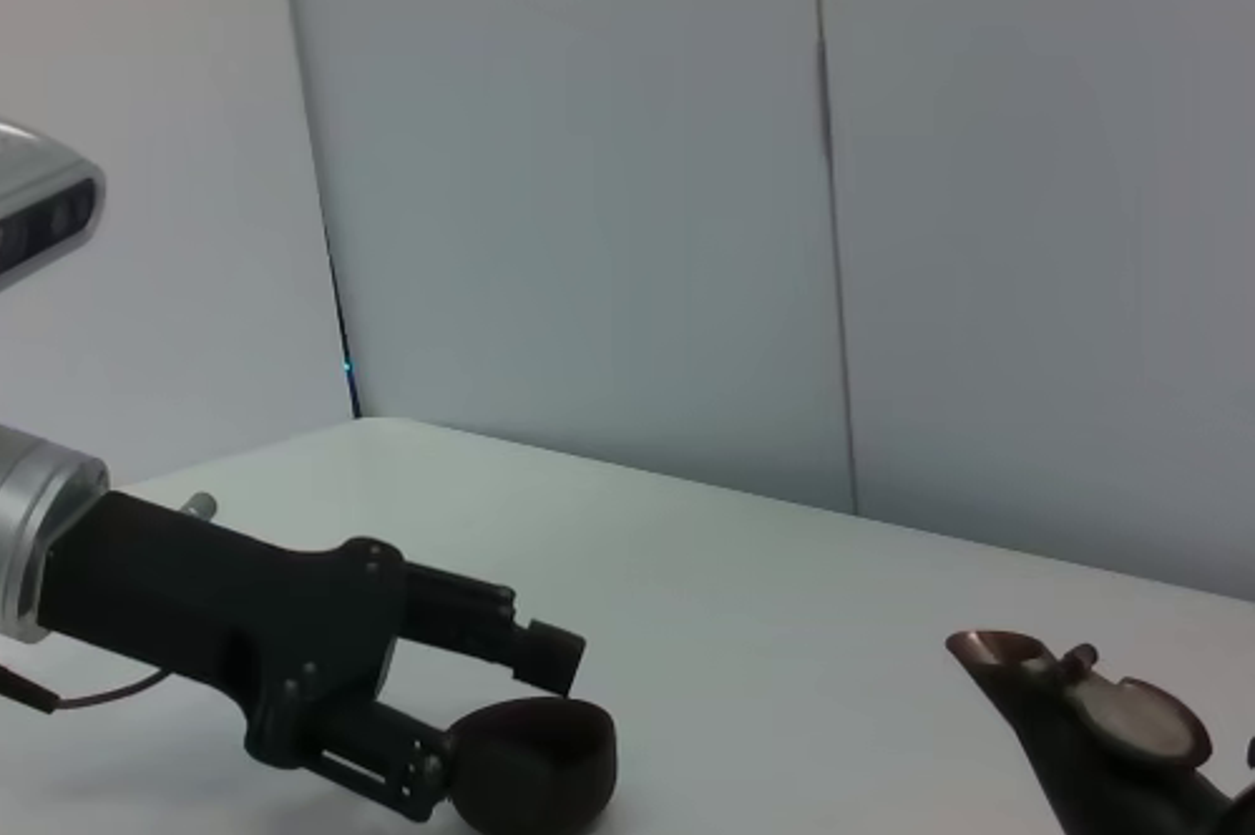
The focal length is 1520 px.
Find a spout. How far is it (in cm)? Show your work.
Position in the image: (1112, 748)
Opposite edges: (1044, 793), (1183, 707)
Span in the image = √((1183 − 1044)² + (793 − 707)²) = 163 px
Physical span ≈ 3.0 cm
Depth = focal length × physical span ÷ span in the image = 1520 × 3.0 ÷ 163 = 28.0 cm
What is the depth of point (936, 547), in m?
0.614
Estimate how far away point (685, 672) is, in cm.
53.1
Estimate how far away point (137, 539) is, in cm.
41.1
